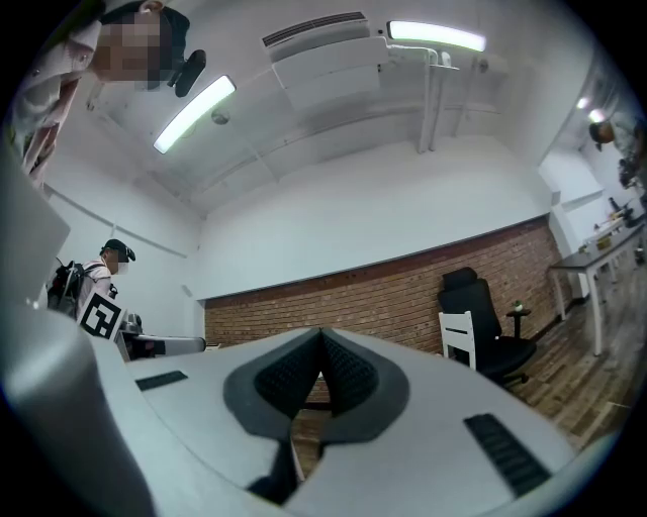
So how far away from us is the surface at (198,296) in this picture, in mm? 1992 millimeters.
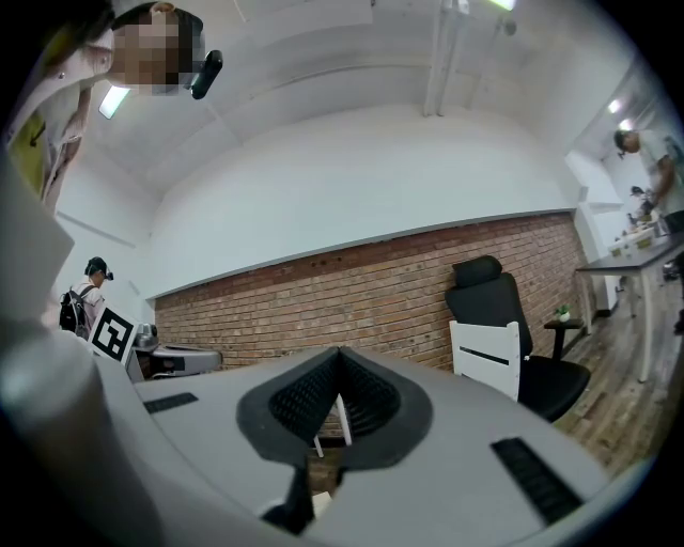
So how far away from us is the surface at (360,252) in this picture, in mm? 1115 millimeters.
